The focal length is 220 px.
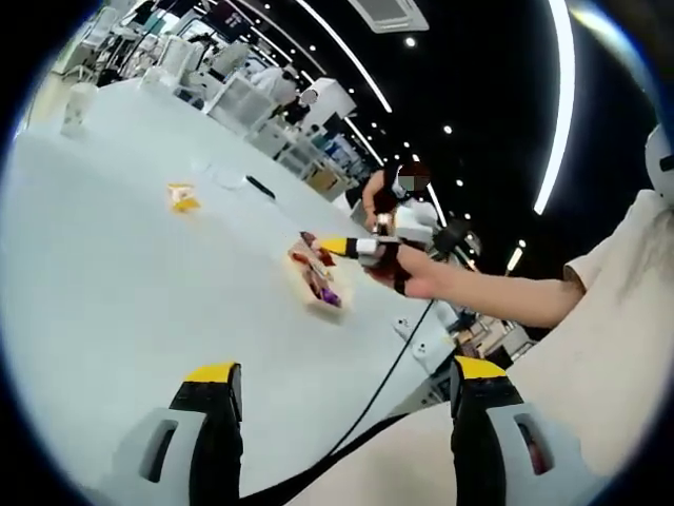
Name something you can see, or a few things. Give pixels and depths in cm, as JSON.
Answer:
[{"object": "container", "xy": [304, 281], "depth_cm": 44.2}, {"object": "yellow snack", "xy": [182, 197], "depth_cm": 30.4}]

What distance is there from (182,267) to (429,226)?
383 millimetres

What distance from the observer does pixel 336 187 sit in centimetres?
478.2

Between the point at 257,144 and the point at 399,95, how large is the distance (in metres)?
2.947

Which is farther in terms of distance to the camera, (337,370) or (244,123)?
(244,123)

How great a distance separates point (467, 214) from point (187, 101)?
18.578 feet

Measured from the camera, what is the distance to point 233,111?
1290mm

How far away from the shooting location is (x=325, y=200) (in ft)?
4.710

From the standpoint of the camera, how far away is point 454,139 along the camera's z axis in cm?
334.5

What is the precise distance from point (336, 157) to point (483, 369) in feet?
18.206

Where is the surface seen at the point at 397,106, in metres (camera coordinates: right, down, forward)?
(1.159, -3.171, 3.791)

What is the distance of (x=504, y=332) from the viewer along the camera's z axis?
15.586ft

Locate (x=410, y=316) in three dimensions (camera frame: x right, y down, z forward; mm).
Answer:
(331, 283, 1028)

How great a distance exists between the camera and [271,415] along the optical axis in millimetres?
204

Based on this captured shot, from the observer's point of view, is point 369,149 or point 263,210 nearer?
point 263,210

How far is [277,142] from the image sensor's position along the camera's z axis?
260.2cm

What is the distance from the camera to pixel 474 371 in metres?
0.081

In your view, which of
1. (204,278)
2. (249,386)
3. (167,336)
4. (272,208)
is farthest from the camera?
(272,208)
